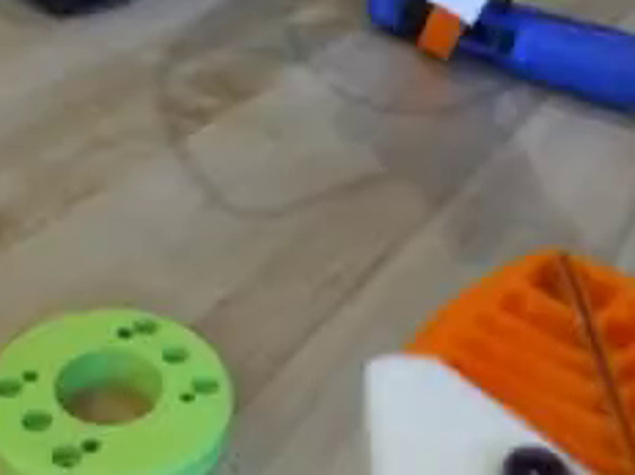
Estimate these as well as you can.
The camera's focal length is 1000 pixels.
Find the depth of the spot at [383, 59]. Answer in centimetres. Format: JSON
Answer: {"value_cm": 64.8}
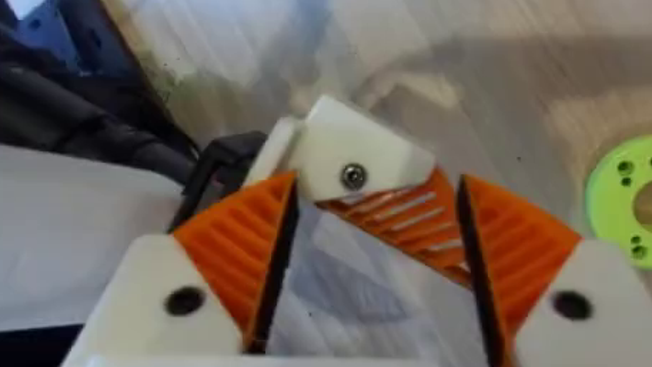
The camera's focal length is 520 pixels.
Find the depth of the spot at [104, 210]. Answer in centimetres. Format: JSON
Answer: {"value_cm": 18.6}
